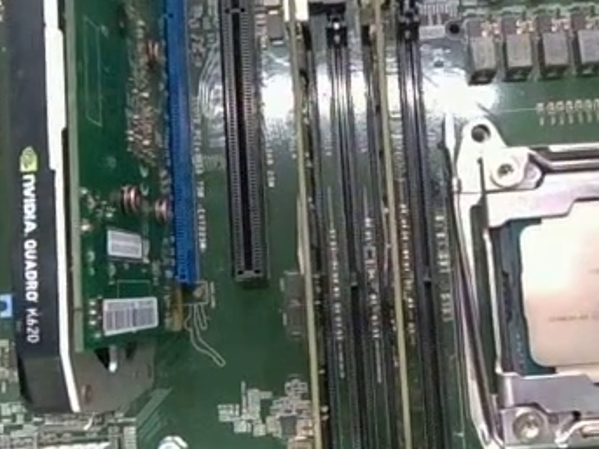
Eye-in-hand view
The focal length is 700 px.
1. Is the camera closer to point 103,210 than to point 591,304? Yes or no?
Yes
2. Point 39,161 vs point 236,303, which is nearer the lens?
Point 39,161
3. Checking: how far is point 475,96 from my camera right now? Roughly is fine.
About 8 inches
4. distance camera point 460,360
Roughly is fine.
About 7 inches
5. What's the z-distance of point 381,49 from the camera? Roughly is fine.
About 8 inches
